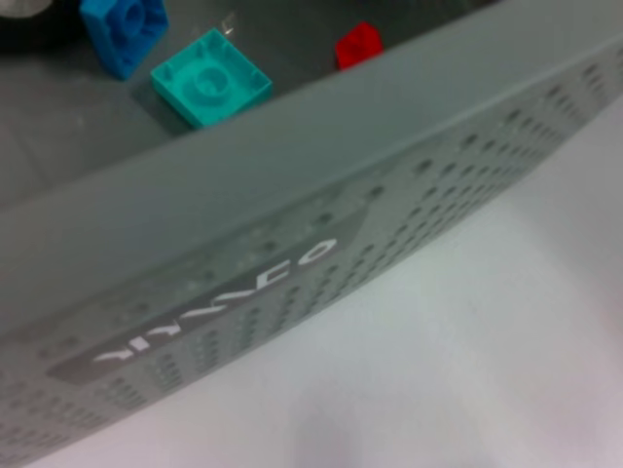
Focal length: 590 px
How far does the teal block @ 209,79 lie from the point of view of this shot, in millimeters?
about 221 millimeters

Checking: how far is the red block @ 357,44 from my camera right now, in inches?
about 9.1 inches

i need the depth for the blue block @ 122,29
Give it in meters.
about 0.212 meters

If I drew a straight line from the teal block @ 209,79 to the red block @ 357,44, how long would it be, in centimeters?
about 5.9 centimeters

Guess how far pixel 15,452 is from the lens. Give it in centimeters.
about 13.2 centimeters

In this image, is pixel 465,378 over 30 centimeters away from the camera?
no

